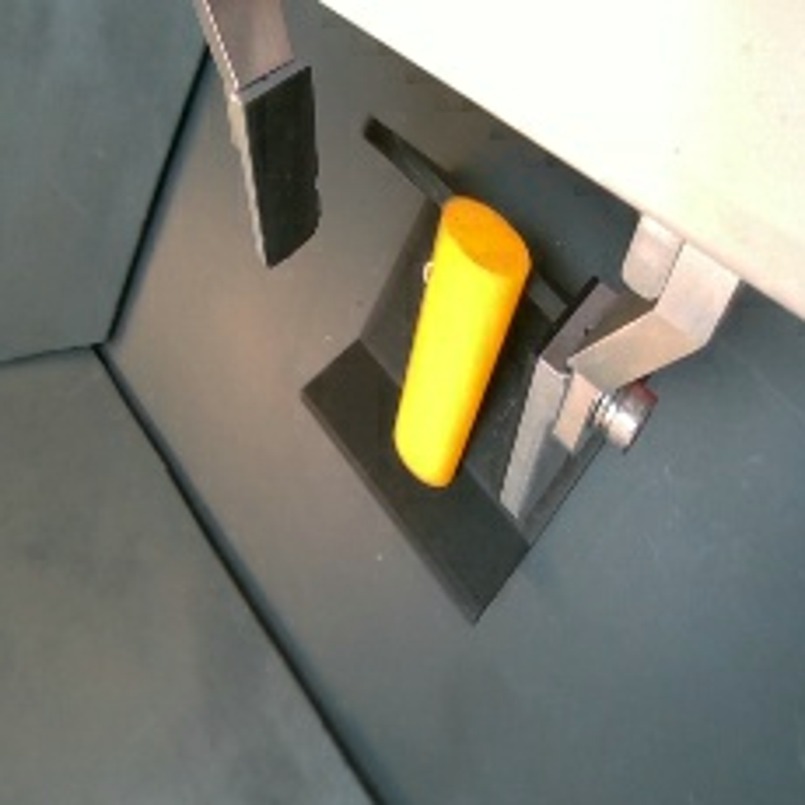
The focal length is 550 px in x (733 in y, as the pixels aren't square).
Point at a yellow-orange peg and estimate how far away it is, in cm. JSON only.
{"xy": [477, 264], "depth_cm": 17.9}
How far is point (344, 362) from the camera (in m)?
0.284
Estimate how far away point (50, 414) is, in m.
0.392
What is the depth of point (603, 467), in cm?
24.1
